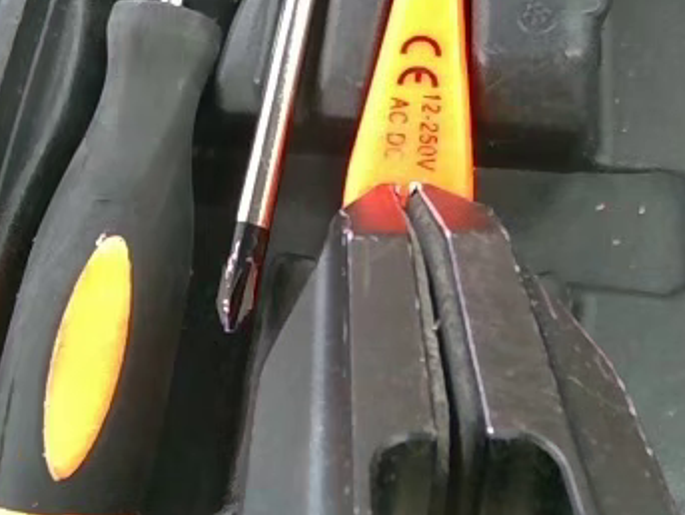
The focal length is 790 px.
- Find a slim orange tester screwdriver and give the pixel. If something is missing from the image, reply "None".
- (x=418, y=70)
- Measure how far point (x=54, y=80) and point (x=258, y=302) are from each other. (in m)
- 0.048 m
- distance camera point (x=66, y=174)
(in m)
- 0.118 m
